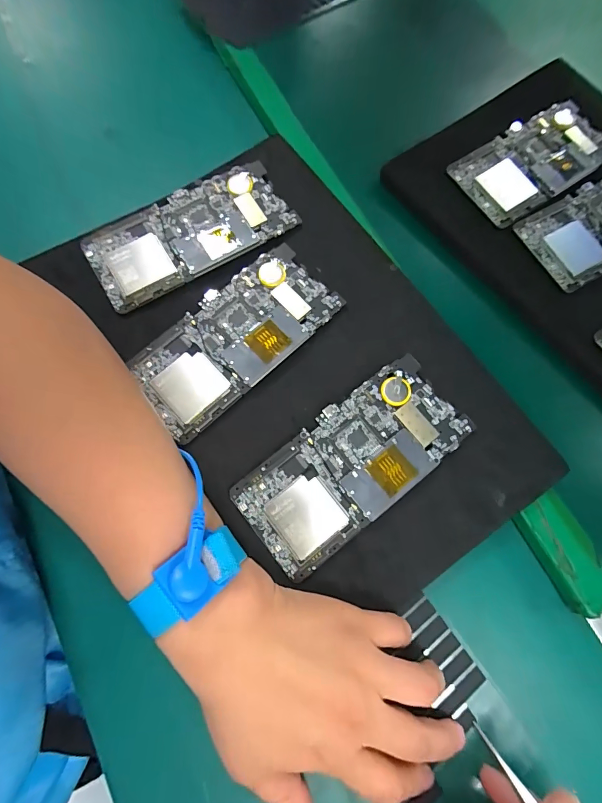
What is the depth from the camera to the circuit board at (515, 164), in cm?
33.2
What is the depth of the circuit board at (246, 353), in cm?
27.4
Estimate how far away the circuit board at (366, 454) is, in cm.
25.3
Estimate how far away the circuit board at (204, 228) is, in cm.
29.4
